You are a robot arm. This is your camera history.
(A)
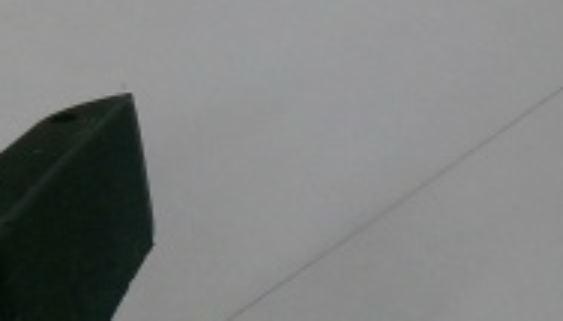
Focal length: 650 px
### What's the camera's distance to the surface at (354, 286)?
Depth: 21cm.

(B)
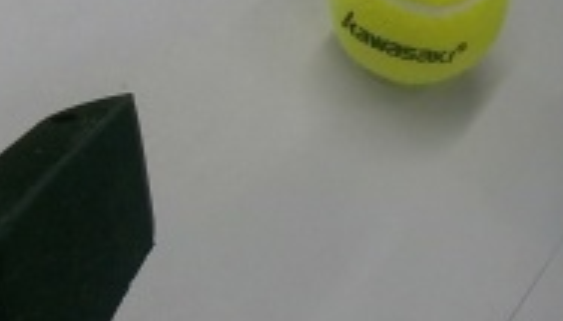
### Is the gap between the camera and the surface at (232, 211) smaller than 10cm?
no

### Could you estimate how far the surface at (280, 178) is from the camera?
Approximately 23cm.

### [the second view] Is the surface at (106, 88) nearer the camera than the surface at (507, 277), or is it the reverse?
I'd say the surface at (507, 277).

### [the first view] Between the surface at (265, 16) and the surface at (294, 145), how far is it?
7cm or so.

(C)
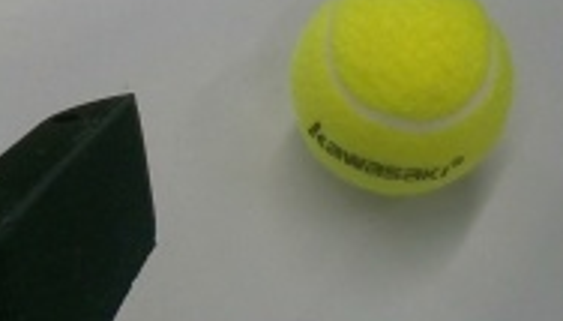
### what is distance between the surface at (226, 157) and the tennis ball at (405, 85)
Roughly 8cm in a straight line.

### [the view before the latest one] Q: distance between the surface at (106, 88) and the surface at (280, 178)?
I get 7cm.

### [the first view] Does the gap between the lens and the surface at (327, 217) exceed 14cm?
yes

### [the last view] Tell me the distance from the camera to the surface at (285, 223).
The surface at (285, 223) sits about 21cm away.

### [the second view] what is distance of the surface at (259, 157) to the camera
The depth is 24cm.

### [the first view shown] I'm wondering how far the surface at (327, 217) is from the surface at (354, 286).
That's roughly 3cm.

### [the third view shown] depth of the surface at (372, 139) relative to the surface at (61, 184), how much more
The surface at (372, 139) sits 9cm further back.

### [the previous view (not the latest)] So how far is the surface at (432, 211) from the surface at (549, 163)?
The distance is about 6cm.

